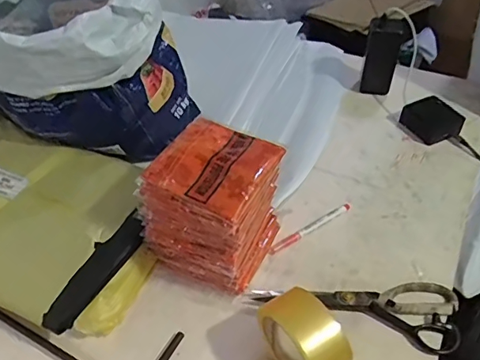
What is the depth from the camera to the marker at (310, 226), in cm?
68.9
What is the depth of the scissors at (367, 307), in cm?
61.0
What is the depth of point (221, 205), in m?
0.558
